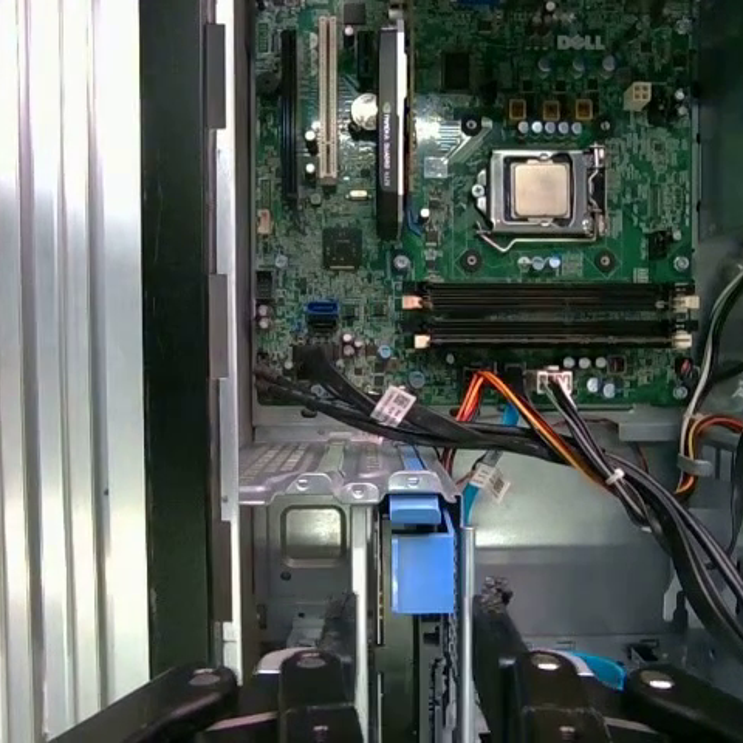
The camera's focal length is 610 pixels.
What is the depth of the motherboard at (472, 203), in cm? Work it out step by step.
Real size ~ 24.4 cm
Opposite edges: (256, 203), (692, 203)
Size in pixels = 692 - 256 = 436 px
Depth = focal length * real size / size in pixels = 610 * 24.4 / 436 = 34.1 cm
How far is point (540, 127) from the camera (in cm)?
33.1
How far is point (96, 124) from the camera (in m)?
0.353
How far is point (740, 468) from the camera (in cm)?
28.1
